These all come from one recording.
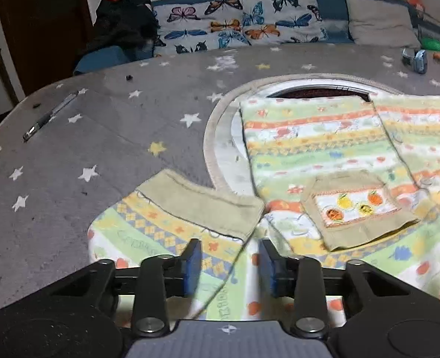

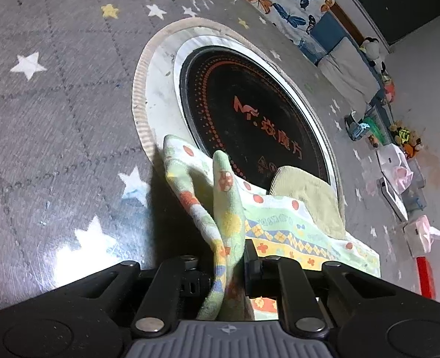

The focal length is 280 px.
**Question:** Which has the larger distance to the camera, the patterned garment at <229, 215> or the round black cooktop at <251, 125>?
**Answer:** round black cooktop

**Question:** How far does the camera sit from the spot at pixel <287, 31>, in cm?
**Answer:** 165.9

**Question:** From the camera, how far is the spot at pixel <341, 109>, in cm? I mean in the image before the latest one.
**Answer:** 30.8

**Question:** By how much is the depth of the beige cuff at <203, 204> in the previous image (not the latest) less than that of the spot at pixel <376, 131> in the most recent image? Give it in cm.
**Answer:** 171.7

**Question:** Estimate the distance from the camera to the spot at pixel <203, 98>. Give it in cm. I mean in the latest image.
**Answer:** 24.6

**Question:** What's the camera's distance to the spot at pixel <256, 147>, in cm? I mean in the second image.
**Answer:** 27.0

